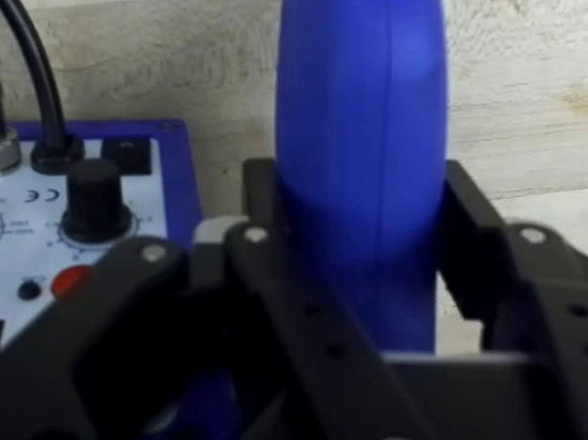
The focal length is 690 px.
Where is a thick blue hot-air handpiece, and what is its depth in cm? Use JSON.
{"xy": [361, 73], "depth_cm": 13.2}
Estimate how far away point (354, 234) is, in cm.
14.0
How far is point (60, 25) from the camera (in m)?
0.217
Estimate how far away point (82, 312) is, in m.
0.102
